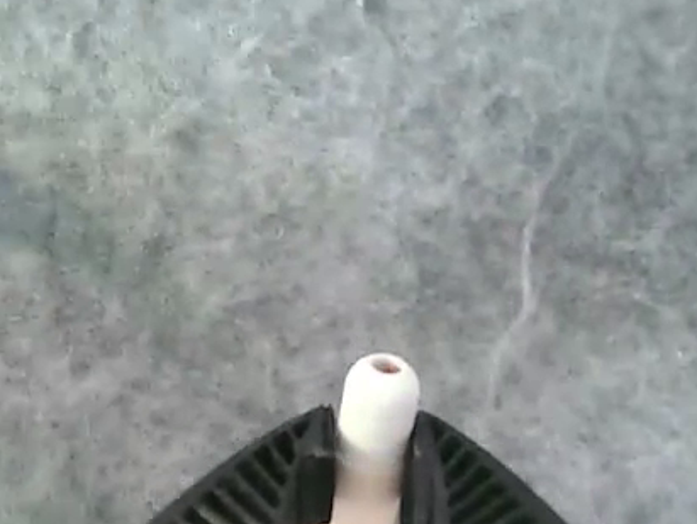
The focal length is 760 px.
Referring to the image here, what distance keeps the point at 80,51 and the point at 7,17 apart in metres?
0.019

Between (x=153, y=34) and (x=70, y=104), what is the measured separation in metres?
0.025

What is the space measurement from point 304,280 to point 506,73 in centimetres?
5.8

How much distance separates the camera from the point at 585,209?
14.4 cm

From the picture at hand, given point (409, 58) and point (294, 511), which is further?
point (409, 58)

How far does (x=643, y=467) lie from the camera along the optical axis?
14.4cm

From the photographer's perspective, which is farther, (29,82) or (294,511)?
(29,82)

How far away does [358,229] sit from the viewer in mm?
158

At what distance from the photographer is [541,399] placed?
149 millimetres

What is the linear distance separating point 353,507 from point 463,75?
8.4cm

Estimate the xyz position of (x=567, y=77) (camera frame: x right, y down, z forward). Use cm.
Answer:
(4.1, -3.5, 14.4)

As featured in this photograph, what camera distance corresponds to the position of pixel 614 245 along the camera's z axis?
14.3 centimetres

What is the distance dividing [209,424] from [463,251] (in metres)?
0.069

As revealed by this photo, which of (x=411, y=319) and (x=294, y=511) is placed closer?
(x=294, y=511)

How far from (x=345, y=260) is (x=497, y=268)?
0.104ft

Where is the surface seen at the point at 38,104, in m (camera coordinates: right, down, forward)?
(-0.068, -0.034, 0.178)

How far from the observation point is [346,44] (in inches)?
6.15

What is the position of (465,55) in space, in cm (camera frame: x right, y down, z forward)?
(2.3, -4.0, 14.9)

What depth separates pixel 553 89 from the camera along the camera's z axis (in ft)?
0.475

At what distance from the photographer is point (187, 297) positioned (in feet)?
0.558

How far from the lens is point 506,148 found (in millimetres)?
148
